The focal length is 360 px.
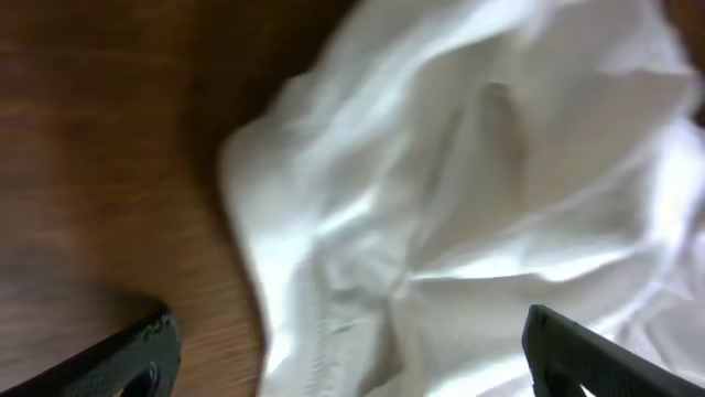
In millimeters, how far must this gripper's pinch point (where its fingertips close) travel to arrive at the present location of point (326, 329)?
33

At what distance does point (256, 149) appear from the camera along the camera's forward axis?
0.309 ft

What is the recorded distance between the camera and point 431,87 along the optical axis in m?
0.11

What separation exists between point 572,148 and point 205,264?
0.14 metres

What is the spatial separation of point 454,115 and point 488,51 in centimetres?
2.4

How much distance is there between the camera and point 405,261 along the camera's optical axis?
13.1 centimetres

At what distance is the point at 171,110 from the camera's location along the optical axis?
0.08m

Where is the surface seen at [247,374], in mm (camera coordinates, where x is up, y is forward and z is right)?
(-57, 116, -35)

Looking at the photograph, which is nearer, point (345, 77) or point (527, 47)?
point (345, 77)

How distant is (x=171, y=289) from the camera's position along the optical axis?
96 mm

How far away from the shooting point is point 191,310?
0.10 meters

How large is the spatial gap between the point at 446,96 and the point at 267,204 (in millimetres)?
68

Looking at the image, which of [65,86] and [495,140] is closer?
[65,86]

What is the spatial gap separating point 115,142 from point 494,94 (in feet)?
0.38

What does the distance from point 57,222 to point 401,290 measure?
0.10 meters

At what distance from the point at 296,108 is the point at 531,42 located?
0.09 metres

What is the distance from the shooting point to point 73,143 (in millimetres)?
76

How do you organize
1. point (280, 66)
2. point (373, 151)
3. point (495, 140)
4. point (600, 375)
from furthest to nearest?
1. point (495, 140)
2. point (373, 151)
3. point (280, 66)
4. point (600, 375)

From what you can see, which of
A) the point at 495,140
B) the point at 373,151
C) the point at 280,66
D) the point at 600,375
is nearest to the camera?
the point at 600,375

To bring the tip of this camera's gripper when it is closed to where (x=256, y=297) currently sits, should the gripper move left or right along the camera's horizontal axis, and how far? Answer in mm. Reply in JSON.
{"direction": "left", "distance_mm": 29}

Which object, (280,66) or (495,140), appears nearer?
(280,66)

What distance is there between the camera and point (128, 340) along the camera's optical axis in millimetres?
75

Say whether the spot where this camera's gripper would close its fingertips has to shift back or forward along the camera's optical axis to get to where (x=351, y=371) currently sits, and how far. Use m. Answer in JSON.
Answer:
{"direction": "forward", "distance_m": 0.040}

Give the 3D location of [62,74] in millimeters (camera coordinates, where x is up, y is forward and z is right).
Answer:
(25, 72, -59)

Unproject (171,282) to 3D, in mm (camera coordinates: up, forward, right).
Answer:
(-22, 95, -49)

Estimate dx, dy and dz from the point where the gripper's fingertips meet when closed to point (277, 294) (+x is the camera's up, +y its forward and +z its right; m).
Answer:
(0.004, 0.015, -0.023)

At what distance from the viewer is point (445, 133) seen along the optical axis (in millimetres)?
123
